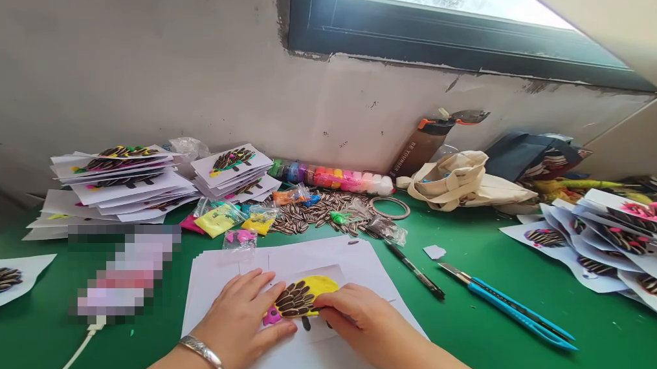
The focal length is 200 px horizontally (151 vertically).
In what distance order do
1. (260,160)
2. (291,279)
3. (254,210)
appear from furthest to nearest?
(260,160) → (254,210) → (291,279)

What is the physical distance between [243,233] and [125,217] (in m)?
0.190

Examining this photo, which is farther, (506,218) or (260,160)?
(506,218)

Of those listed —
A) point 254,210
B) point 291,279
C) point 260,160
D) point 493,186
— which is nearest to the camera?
point 291,279

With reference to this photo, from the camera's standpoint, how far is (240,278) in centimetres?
24.7

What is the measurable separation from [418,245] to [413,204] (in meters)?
0.157

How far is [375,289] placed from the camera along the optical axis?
0.301 metres

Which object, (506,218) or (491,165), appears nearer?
(506,218)

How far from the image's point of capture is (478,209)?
57.5 cm

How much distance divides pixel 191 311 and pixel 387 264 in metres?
0.308

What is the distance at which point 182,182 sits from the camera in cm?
35.7

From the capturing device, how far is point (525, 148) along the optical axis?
0.621m

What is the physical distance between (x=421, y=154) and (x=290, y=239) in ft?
1.406

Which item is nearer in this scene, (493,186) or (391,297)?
(391,297)

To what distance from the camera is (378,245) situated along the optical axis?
1.275 ft

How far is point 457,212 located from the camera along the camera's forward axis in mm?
544

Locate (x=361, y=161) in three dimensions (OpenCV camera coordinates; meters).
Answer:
(0.086, -0.086, 0.606)

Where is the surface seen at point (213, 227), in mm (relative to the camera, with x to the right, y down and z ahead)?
(-208, 100, 321)

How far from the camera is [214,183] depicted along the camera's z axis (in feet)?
1.182

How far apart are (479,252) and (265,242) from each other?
424 mm

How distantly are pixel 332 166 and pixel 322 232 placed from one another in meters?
0.285

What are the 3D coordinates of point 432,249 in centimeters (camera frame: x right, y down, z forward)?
(18.9, 16.3, 40.1)

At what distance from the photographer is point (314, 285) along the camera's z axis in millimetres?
278
